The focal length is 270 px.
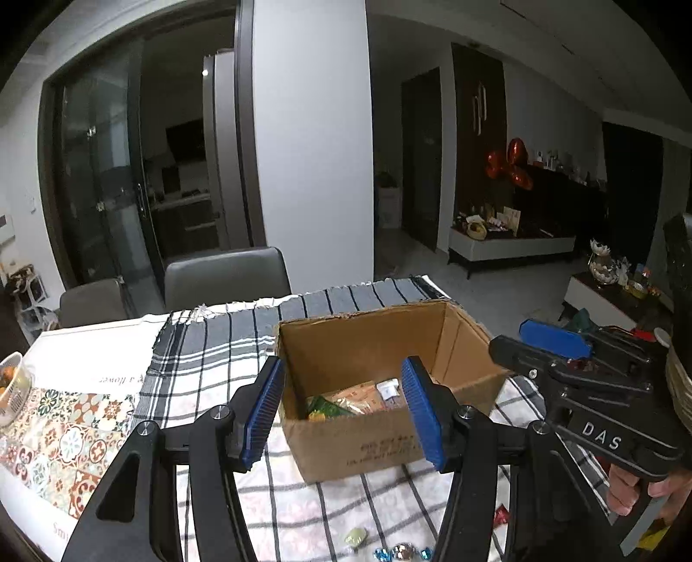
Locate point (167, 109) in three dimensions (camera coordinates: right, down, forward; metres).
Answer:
(-2.222, -2.347, 2.197)

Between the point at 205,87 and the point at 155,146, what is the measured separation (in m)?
2.283

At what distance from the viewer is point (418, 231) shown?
3.187 m

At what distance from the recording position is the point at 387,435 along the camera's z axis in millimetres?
224

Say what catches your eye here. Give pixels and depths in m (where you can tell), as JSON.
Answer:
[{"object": "plaid cloth", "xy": [208, 354], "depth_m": 0.480}, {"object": "open cardboard box", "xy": [363, 337], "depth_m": 0.344}, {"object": "patterned mat", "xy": [64, 437]}]

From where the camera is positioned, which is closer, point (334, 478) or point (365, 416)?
point (365, 416)

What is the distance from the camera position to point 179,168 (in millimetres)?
2764

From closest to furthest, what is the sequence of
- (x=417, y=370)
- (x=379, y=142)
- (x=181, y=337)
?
1. (x=417, y=370)
2. (x=181, y=337)
3. (x=379, y=142)

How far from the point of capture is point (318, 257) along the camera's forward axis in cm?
147.1

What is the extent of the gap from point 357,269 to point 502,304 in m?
1.282

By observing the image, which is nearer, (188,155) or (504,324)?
(504,324)

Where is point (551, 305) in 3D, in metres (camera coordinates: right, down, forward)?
(1.843, 0.101, 1.819)

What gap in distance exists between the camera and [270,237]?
4.432ft

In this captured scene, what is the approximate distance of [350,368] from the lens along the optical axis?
0.367 m

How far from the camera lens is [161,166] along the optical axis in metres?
2.644

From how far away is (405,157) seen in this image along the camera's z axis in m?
3.078

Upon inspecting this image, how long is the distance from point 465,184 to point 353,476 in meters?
2.587

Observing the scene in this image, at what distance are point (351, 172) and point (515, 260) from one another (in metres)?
2.199
